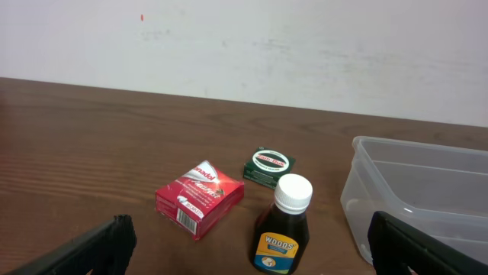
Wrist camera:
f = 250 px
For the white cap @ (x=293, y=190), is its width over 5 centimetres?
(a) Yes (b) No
b
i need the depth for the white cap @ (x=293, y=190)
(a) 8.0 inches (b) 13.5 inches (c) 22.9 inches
a
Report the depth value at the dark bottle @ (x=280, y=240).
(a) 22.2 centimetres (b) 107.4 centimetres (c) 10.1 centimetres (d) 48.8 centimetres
a
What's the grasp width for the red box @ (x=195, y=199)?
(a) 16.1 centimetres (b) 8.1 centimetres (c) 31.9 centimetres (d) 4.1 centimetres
b
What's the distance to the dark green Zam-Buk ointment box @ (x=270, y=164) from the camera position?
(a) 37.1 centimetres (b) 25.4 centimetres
a
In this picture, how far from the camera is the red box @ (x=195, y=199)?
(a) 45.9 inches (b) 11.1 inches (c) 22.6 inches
b
